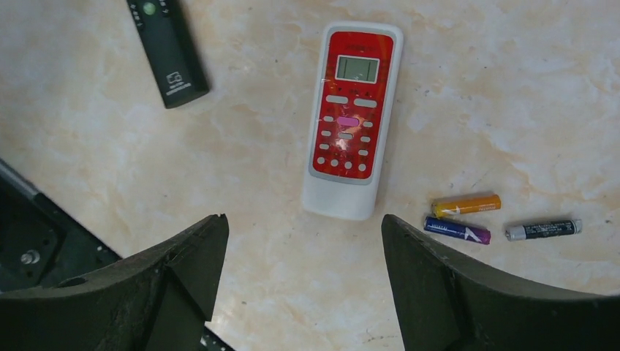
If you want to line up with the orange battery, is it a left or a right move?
right
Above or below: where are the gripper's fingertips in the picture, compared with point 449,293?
above
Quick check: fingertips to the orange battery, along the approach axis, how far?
approximately 1.7 inches
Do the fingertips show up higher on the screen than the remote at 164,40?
no
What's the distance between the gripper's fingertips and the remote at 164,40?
approximately 7.3 inches
